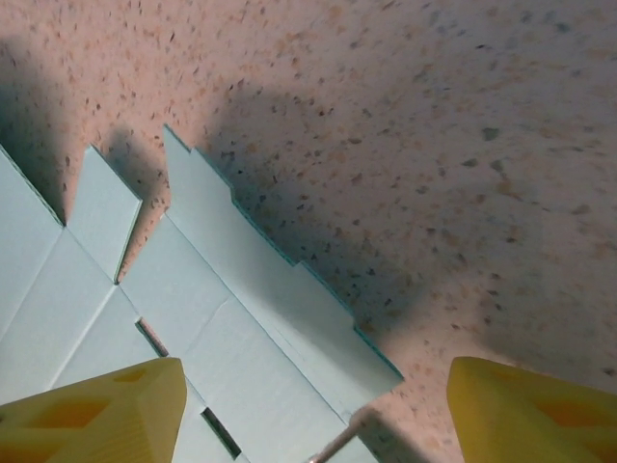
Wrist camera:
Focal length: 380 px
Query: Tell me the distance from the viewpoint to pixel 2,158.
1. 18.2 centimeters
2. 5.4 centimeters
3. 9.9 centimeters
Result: 1. 18.2 centimeters
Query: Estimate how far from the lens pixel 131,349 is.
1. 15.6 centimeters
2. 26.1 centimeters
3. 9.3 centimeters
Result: 1. 15.6 centimeters
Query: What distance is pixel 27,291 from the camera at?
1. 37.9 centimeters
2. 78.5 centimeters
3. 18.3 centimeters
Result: 3. 18.3 centimeters
